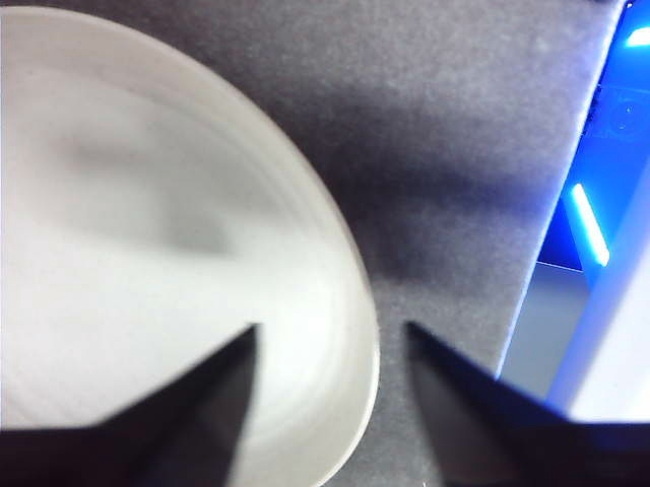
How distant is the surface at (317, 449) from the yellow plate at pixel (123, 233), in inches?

4.2in

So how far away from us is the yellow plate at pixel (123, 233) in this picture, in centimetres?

17.1cm

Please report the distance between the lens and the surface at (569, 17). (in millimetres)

118mm

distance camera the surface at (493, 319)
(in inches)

6.2in

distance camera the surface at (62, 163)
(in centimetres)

16.4cm

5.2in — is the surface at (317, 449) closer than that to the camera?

No

